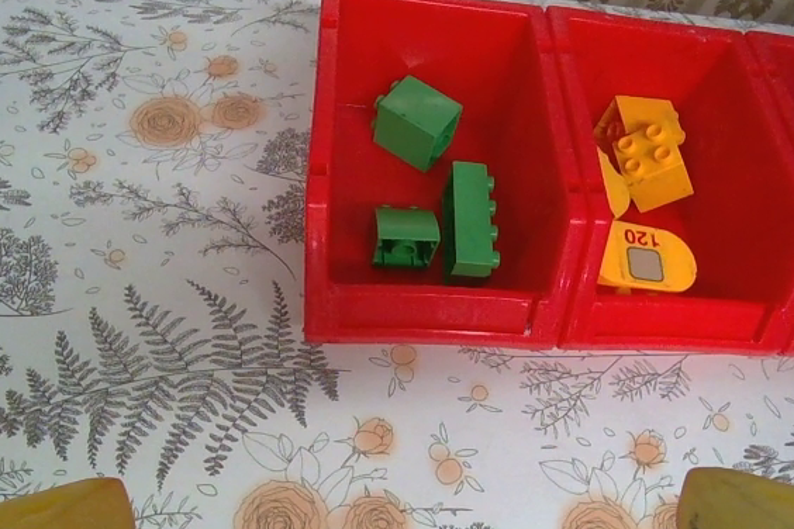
the green legos left/right of gripper: Right.
axial distance tip to the green legos: 0.20 metres.
